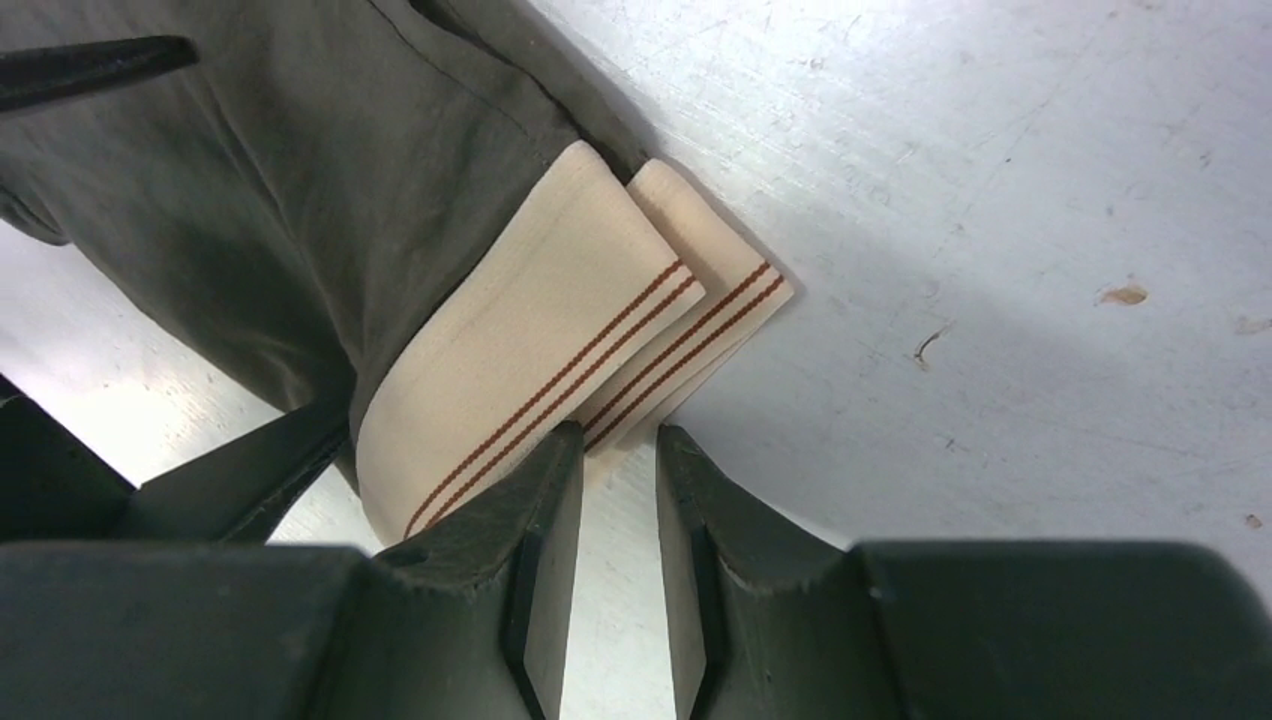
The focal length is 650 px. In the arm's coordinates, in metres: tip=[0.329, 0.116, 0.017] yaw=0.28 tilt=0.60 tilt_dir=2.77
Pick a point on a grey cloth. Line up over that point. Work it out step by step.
Grey cloth: at (288, 186)
Going straight down, the gripper lands at: (619, 436)
Offset right in the image ~ -0.091 m
Offset up in the image ~ 0.047 m
Image right, in the arm's axes = (cos(yaw), sin(yaw)) = (cos(0.28), sin(0.28)) = (0.961, 0.276)
Image up, in the arm's axes = (-sin(yaw), cos(yaw)) = (-0.276, 0.961)
Move = offset right * image right + offset up * image up = -0.091 * (0.961, 0.276) + 0.047 * (-0.276, 0.961) = (-0.100, 0.020) m
Goal = tip + move = (0.329, 0.116) + (-0.100, 0.020) = (0.229, 0.136) m
Distance to move = sqrt((-0.100)**2 + 0.020**2) = 0.102 m
Lined up already (within 0.02 m)? 0.102 >= 0.02, so no
